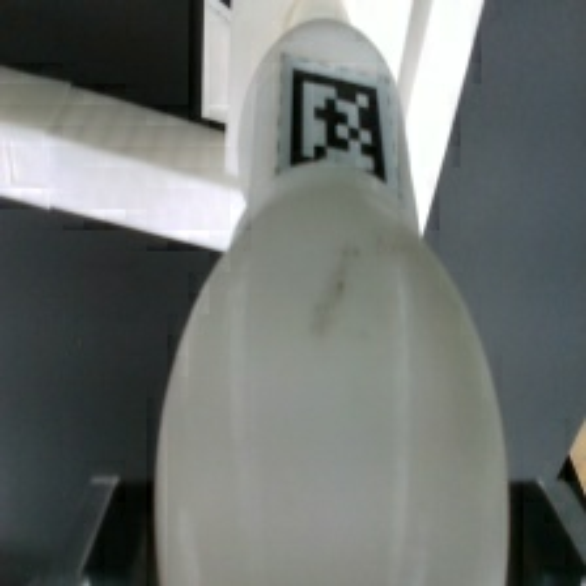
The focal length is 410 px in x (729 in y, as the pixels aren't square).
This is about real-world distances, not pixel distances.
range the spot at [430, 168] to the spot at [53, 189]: 169 mm.
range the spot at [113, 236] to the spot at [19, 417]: 112 mm.
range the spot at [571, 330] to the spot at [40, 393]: 338 mm.
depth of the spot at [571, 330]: 262 mm.
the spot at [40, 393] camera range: 265 mm.
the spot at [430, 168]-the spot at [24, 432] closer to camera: The spot at [430, 168].
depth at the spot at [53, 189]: 187 mm.
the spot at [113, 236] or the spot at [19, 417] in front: The spot at [113, 236].
